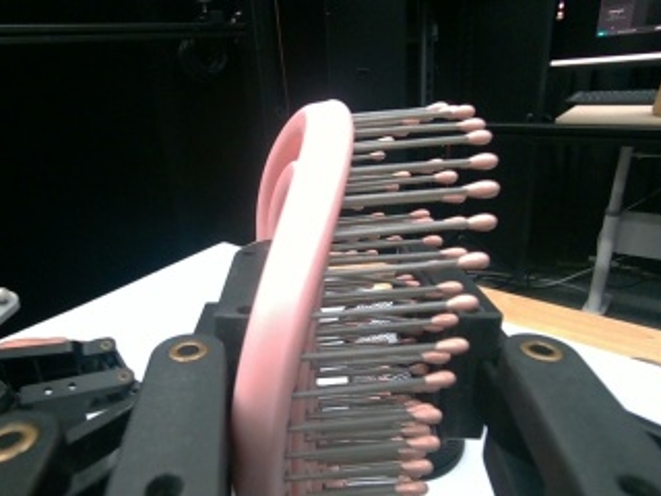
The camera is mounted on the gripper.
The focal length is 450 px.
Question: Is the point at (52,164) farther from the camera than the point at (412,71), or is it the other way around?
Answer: the point at (412,71)

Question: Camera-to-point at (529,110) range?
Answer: approximately 1.52 metres

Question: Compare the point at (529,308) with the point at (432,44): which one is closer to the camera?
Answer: the point at (529,308)

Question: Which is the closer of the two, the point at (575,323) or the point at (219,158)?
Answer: the point at (575,323)

